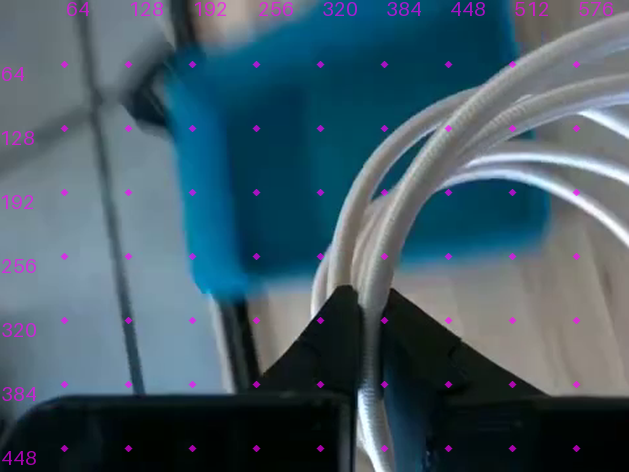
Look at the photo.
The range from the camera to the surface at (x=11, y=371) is 225.0 cm.
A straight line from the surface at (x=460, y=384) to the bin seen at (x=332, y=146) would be 30.3 cm long.
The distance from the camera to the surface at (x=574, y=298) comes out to 26.0 cm.
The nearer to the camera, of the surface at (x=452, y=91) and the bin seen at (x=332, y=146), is the surface at (x=452, y=91).
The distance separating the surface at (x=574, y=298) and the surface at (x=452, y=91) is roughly 16.2 cm.
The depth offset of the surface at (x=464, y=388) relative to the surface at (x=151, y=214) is -168.1 cm.
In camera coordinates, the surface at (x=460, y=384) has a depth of 5.9 cm.
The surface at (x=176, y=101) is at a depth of 34.6 cm.
